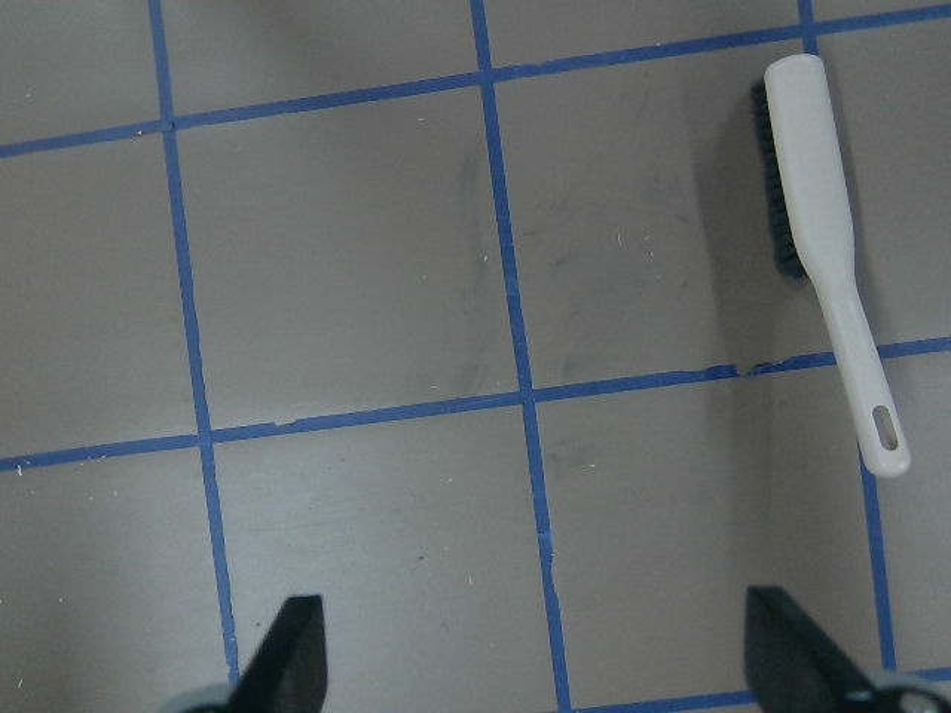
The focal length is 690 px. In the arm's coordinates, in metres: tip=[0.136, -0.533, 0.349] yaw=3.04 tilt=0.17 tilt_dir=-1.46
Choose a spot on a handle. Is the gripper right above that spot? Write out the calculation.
Handle: pixel (883, 444)
Where the gripper would land: (517, 464)
Offset right in the picture ≈ 0.221 m
Offset up in the picture ≈ 0.017 m
Picture right, in the arm's axes = (cos(yaw), sin(yaw)) = (cos(3.04), sin(3.04)) = (-0.995, 0.101)
Picture up, in the arm's axes = (-sin(yaw), cos(yaw)) = (-0.101, -0.995)
Move = offset right · picture right + offset up · picture up = 0.221 · (-0.995, 0.101) + 0.017 · (-0.101, -0.995) = (-0.222, 0.005) m
New position = tip + move = (0.136, -0.533) + (-0.222, 0.005) = (-0.086, -0.528) m
Distance to move = √((-0.222)² + 0.005²) = 0.222 m
Lined up (within 0.02 m)? 0.222 ≥ 0.02, so no
